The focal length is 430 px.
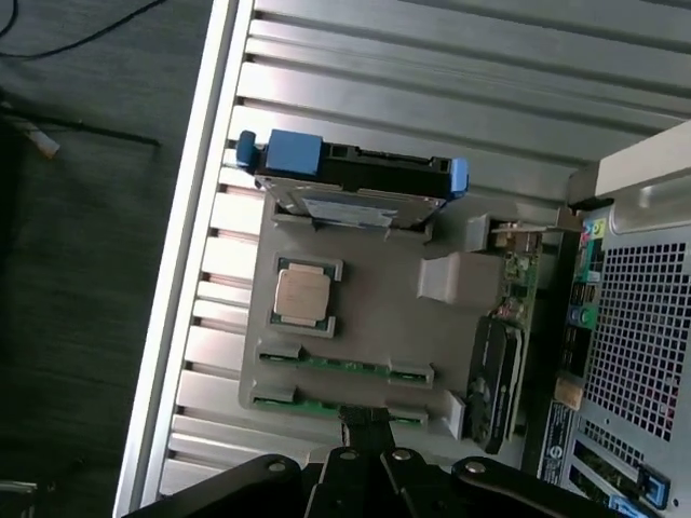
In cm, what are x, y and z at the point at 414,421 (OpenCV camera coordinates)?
(5.6, 12.7, 34.3)

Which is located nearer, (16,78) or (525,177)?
(525,177)

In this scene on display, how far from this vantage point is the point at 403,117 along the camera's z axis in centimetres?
37.6

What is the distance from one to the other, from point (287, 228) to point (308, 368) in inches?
4.80

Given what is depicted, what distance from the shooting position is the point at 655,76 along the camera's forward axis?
1.223 feet

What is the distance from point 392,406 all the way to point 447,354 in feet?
0.210

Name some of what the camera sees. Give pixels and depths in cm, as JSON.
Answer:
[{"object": "hard drive", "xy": [357, 182], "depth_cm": 21.9}, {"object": "dark expansion card", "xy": [495, 372], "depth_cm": 29.6}, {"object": "ram", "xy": [320, 408], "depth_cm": 34.8}, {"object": "processor chip", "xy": [305, 292], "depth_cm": 35.2}, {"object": "grey parts fixture", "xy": [366, 315], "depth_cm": 36.4}]

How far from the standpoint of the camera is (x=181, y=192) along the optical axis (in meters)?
0.377

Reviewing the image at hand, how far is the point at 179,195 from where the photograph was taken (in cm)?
37.8

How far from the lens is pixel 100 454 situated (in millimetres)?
1201

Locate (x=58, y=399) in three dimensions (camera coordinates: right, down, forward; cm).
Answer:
(-82.3, 39.2, 121.1)

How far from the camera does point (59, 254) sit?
1.233 m

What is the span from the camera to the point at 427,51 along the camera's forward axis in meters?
0.377

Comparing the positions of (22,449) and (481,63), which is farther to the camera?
(22,449)

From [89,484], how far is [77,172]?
0.904m

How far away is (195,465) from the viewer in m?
0.370

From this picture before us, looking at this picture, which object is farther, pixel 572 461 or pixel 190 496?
pixel 572 461

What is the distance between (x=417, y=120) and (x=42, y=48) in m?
1.428
